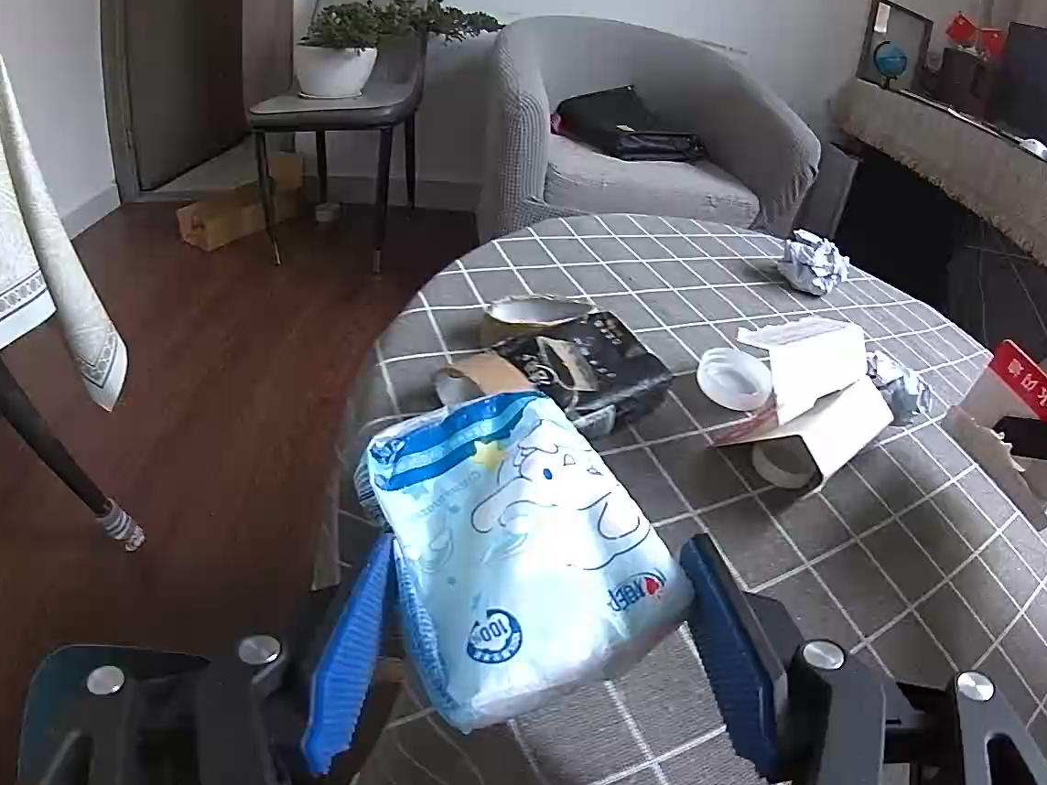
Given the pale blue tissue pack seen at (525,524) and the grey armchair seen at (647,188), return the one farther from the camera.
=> the grey armchair
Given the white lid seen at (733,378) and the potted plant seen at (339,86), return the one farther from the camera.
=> the potted plant
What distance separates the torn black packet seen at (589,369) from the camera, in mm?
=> about 241 millimeters
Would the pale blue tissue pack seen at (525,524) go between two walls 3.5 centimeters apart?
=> no
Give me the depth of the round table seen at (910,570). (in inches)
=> about 8 inches
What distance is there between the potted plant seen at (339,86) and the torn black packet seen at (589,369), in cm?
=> about 135 centimeters
